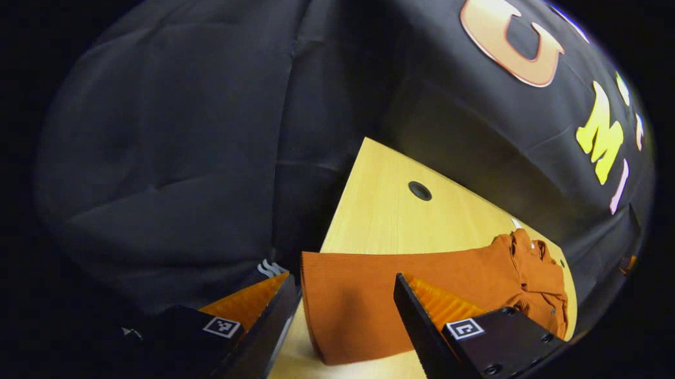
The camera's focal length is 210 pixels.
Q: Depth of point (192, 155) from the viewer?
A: 30 cm
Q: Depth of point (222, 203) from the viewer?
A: 41 cm
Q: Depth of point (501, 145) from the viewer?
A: 35 cm
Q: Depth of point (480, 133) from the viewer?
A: 36 cm
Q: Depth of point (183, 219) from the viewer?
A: 35 cm
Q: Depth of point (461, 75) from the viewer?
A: 29 cm
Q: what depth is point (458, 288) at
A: 20 cm
